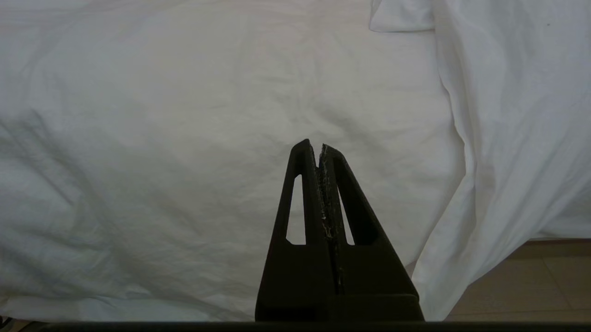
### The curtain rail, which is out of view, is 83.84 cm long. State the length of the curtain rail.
83.84 cm

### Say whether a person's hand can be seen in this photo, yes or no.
No, none is visible.

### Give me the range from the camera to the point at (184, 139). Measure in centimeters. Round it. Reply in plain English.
In this image, the depth of the point at (184, 139) is roughly 31 centimeters.

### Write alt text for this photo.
A dark two-fingered gripper points over rumpled white fabric, with a bit of tiled floor in the lower right corner.

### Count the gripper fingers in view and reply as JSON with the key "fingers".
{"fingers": 2}

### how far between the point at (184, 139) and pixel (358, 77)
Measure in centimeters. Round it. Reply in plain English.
The point at (184, 139) and pixel (358, 77) sit about 20 centimeters from each other.

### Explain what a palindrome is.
A palindrome is a word or phrase that reads the same forwards and backwards, such as "level".

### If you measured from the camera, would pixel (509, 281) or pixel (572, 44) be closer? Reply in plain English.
Checking pixel (509, 281) against pixel (572, 44), the one with less depth is pixel (572, 44).

